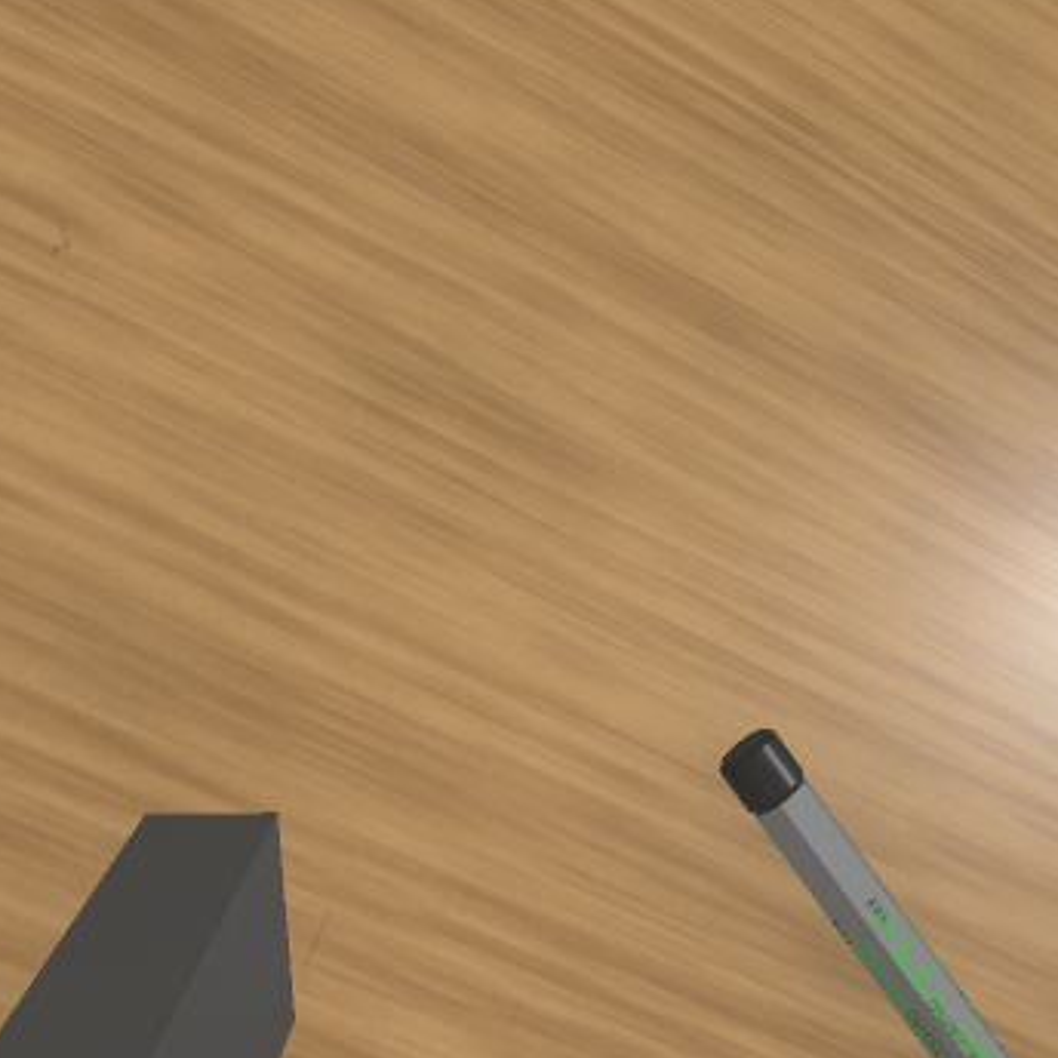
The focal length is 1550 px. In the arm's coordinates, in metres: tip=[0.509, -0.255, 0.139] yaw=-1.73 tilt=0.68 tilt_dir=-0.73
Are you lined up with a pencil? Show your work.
Pencil: pixel (865, 914)
Going straight down, the gripper lands at: (611, 896)
Error right in the image ~ 0.034 m
Error up in the image ~ -0.003 m
Image right, in the arm's axes = (cos(yaw), sin(yaw)) = (cos(-1.73), sin(-1.73)) = (-0.159, -0.987)
Image up, in the arm's axes = (-sin(yaw), cos(yaw)) = (0.987, -0.159)
Move = error right * image right + error up * image up = 0.034 * (-0.159, -0.987) + (-0.003) * (0.987, -0.159) = (-0.008, -0.033) m
New position = tip + move = (0.509, -0.255) + (-0.008, -0.033) = (0.501, -0.288) m
Distance to move = sqrt((-0.008)**2 + (-0.033)**2) = 0.034 m
Lined up (within 0.02 m)? 0.034 >= 0.02, so no
